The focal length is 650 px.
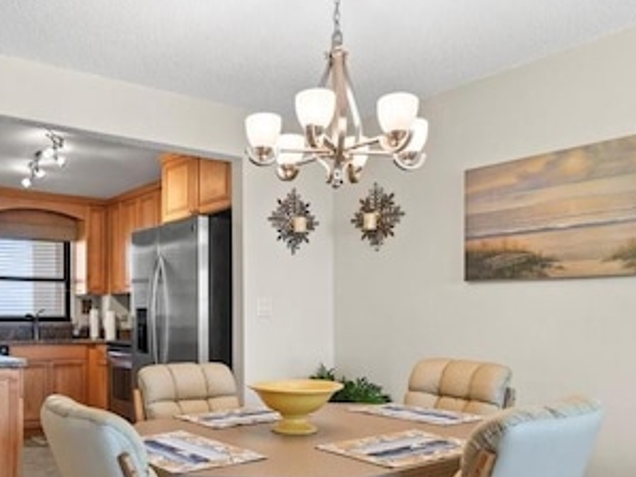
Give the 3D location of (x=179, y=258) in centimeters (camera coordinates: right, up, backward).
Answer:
(-93, -14, -422)

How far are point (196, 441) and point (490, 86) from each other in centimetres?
253

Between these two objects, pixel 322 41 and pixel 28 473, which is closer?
pixel 322 41

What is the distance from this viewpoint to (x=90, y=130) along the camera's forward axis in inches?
127

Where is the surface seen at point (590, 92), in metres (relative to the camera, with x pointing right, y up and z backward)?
(1.19, 0.64, -3.27)

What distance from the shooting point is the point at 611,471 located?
10.0ft

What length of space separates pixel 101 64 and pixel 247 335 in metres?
1.73

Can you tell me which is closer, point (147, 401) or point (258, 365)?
point (147, 401)

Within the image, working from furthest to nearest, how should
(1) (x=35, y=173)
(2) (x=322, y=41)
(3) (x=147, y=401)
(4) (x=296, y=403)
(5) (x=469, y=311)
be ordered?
(1) (x=35, y=173)
(5) (x=469, y=311)
(2) (x=322, y=41)
(3) (x=147, y=401)
(4) (x=296, y=403)

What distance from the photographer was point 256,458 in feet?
5.75

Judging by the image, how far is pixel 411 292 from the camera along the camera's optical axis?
12.7 feet

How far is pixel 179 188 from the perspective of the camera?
449 cm

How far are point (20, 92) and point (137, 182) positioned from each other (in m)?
2.63

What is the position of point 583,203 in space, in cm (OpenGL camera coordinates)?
(117, 14, -322)

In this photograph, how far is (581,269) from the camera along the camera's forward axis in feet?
10.5

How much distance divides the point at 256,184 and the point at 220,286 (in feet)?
2.23

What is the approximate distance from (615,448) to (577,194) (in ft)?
3.75

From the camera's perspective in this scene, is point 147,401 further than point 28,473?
No

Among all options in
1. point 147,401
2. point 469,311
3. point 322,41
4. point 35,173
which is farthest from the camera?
point 35,173

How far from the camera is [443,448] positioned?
1.98m

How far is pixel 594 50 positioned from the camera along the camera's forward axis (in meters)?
3.28

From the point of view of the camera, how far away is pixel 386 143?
2.30 m

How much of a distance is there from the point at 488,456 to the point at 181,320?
2946 mm
